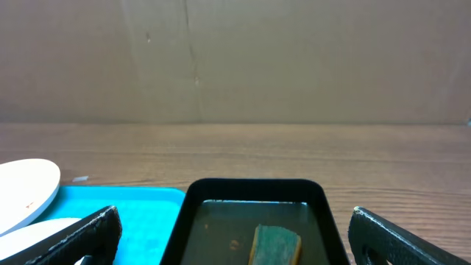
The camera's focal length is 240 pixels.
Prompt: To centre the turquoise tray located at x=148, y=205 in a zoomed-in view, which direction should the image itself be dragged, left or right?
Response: right

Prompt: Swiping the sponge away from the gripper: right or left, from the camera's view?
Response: right

